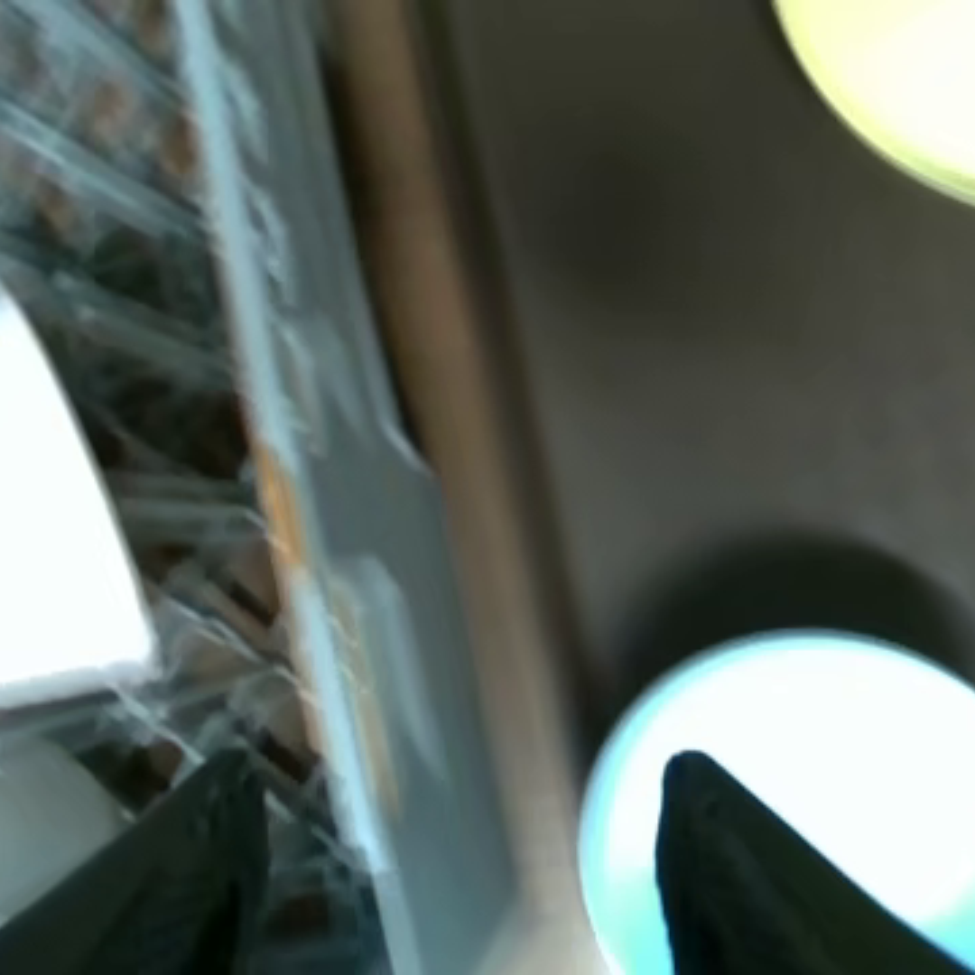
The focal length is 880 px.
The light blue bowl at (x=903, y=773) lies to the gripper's right.
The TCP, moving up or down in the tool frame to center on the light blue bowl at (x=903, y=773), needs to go 11 centimeters down.
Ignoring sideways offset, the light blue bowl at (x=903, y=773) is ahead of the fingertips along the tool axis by 11 centimeters.
